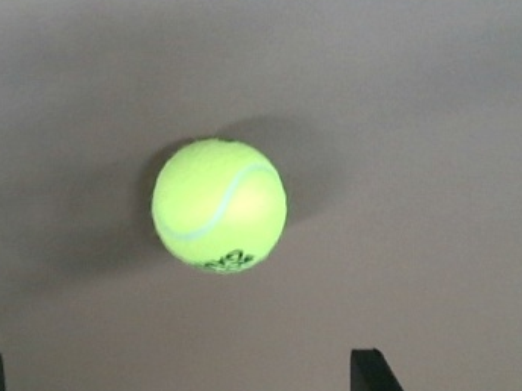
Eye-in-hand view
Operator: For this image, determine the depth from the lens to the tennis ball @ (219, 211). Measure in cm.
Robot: Its depth is about 28.0 centimeters.
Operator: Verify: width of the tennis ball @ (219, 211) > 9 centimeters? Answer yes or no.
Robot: no
